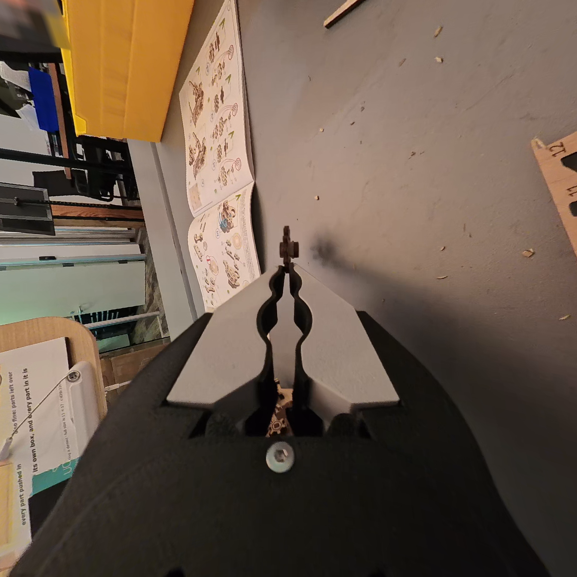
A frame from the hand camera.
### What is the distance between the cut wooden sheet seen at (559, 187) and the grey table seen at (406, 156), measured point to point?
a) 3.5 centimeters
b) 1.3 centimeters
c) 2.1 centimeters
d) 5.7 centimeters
d)

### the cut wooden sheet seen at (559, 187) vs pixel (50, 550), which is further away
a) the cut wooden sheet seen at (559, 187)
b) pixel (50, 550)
a)

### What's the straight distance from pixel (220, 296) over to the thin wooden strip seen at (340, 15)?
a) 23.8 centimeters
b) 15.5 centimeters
a)

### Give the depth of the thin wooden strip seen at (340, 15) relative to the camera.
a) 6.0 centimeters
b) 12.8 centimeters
b)

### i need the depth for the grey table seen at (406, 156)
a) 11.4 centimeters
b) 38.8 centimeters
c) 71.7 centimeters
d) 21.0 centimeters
a)

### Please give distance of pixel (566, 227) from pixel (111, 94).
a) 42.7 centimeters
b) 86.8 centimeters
a)

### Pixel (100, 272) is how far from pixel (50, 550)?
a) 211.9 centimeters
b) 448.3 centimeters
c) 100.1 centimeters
b)

